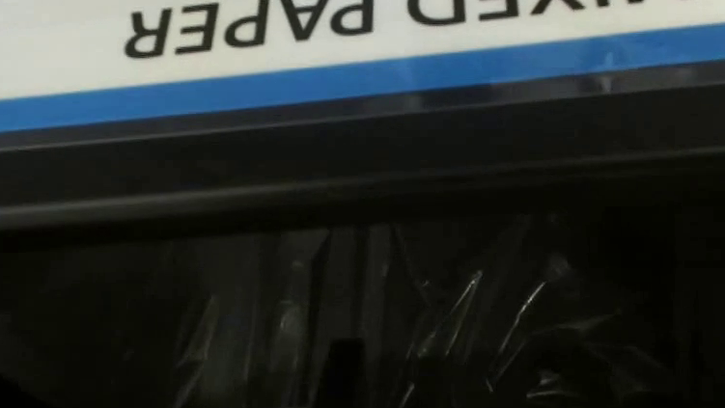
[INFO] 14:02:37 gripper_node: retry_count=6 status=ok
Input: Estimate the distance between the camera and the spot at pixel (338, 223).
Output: It's 17.4 centimeters away.
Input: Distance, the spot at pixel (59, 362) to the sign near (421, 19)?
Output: approx 25.1 centimeters
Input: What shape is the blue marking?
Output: It is a long, straight stripe.
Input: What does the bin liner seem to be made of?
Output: It seems to be made of thin, shiny plastic.
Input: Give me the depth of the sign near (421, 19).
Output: It's 18.3 centimeters away.
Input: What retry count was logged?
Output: 6 retries
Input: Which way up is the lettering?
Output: Upside down
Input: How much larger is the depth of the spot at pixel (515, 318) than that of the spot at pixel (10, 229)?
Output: By about 33.9 centimeters.
